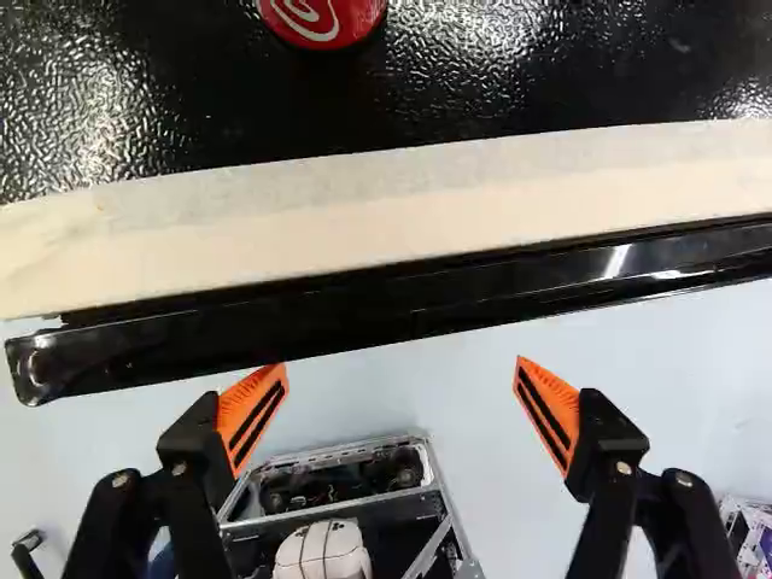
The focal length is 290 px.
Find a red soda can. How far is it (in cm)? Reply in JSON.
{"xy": [320, 18], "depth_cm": 11.0}
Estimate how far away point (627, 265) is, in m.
0.146
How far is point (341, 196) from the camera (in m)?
0.128
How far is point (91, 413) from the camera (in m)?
0.842
